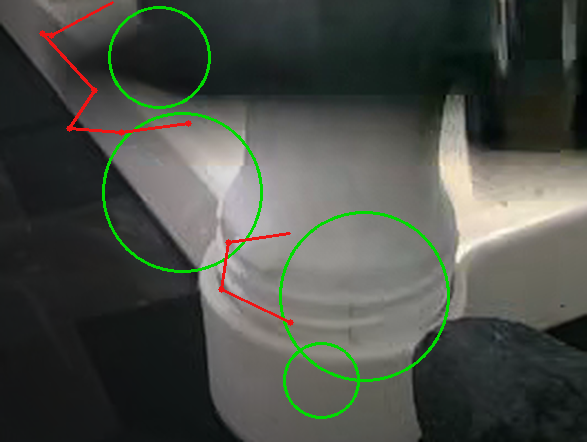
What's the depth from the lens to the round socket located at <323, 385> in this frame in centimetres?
approx. 20.6 cm
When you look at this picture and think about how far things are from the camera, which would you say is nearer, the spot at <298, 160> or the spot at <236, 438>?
the spot at <298, 160>
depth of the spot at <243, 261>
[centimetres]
approx. 20.9 cm
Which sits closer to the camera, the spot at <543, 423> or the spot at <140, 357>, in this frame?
the spot at <543, 423>
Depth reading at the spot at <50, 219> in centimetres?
approx. 30.8 cm
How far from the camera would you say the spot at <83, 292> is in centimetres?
approx. 27.6 cm
